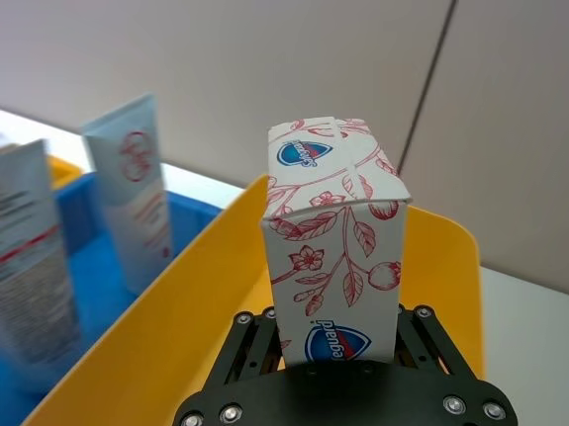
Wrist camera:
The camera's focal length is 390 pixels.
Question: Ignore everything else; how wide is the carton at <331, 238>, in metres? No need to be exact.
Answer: 0.04 metres.

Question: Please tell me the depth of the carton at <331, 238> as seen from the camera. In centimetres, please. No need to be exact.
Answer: 10 centimetres.

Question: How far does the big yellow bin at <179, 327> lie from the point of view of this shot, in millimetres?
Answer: 261 millimetres.

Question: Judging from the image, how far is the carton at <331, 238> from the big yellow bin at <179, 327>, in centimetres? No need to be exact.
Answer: 20 centimetres.

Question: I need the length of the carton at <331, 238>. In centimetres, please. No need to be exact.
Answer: 8 centimetres.

